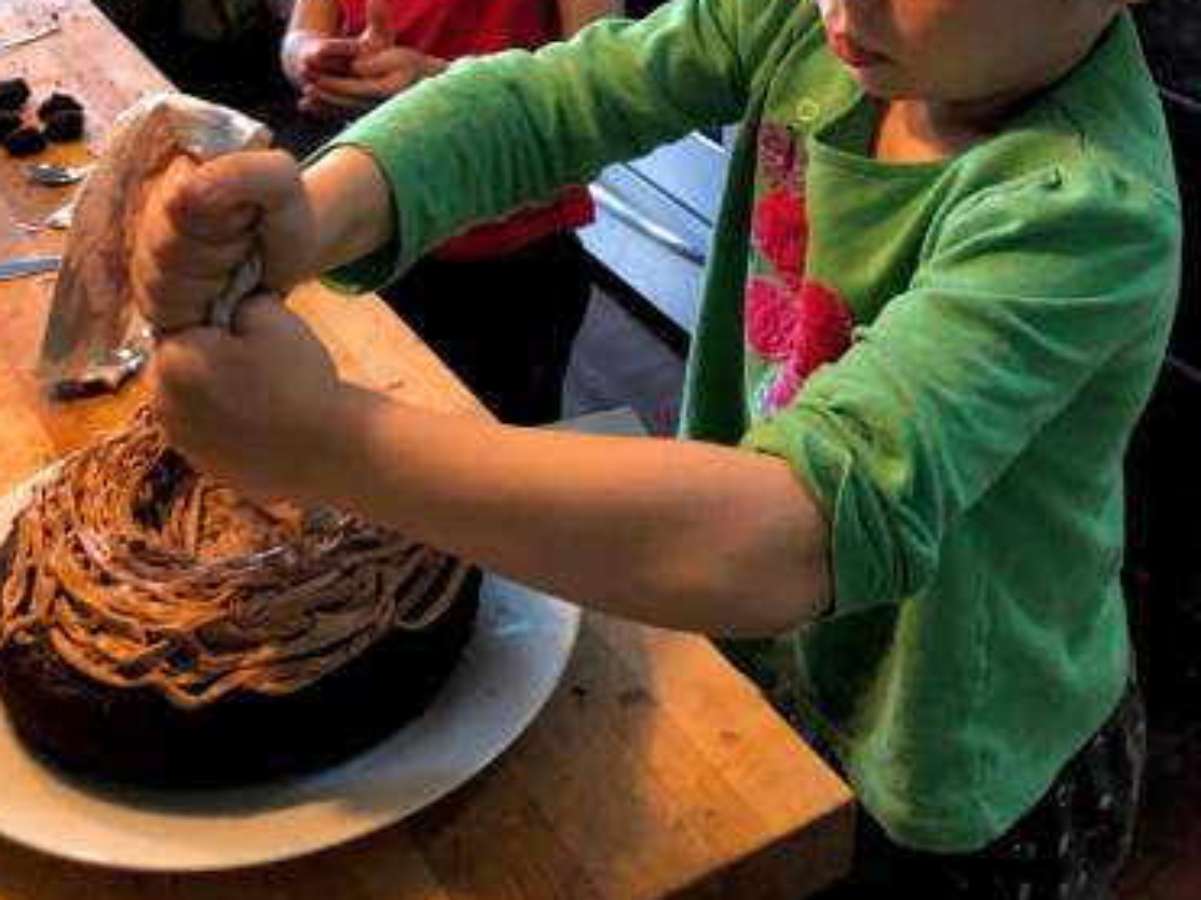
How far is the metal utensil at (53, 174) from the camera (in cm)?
121.2
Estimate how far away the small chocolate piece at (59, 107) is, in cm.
130.1
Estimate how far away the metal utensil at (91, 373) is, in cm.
96.7
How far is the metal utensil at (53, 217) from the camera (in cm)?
115.5
